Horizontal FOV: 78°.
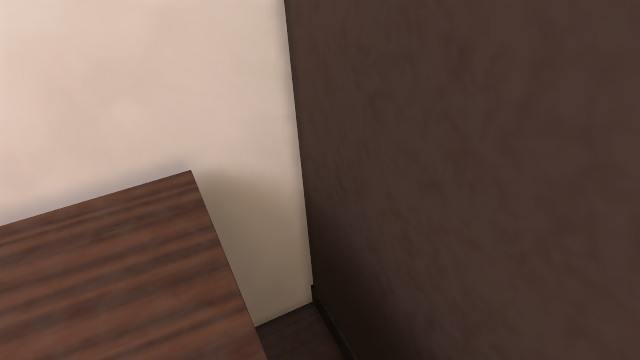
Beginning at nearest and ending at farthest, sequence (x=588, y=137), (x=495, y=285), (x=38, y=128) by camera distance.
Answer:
(x=588, y=137) < (x=495, y=285) < (x=38, y=128)

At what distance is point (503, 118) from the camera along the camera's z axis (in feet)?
1.314

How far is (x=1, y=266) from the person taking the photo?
63.5 centimetres

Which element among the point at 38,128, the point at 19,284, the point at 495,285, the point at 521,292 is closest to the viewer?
the point at 521,292

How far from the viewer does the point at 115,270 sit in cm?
61.4

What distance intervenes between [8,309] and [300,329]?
0.919 m

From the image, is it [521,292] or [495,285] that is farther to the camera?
[495,285]

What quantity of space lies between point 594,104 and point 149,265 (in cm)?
60.0

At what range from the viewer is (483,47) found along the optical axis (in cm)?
39.6

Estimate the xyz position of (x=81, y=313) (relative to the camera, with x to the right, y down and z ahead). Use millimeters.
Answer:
(-331, 185, 554)

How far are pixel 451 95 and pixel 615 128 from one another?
181 mm

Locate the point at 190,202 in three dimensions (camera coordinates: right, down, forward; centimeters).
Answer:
(-23.9, 4.2, 73.8)

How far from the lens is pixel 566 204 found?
0.365 metres

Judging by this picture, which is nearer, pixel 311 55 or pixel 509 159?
pixel 509 159

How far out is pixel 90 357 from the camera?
50.0cm

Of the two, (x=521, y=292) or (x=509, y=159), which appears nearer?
(x=509, y=159)

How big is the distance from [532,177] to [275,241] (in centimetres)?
88.6

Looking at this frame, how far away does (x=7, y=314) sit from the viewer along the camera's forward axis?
0.560m

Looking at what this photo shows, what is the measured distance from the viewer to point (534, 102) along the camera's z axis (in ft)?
1.190

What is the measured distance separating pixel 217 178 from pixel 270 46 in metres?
0.342

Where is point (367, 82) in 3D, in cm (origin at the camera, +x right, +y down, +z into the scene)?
(7.4, -15.2, 62.2)

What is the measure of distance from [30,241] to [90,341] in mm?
272

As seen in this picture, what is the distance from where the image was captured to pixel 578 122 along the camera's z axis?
1.084 feet
